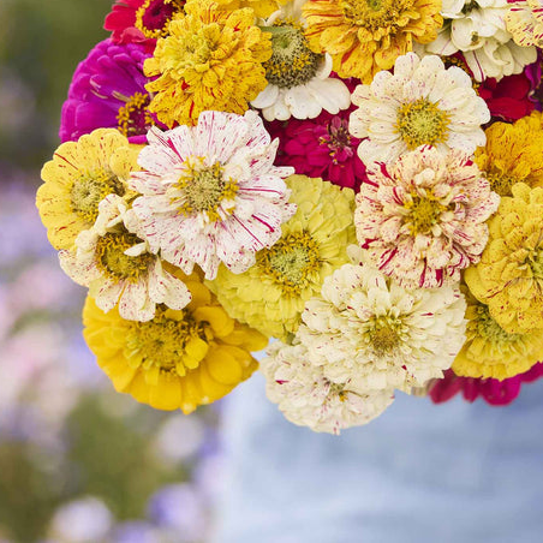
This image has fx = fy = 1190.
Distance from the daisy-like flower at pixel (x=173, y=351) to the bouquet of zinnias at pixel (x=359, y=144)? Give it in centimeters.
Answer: 11.3 centimeters
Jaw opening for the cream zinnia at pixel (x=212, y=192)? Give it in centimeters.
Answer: 6.3 centimeters
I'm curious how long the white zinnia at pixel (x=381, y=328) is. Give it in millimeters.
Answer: 63 millimeters
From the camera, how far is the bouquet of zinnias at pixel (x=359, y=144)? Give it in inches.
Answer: 18.5 inches
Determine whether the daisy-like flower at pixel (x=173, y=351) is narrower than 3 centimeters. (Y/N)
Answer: N
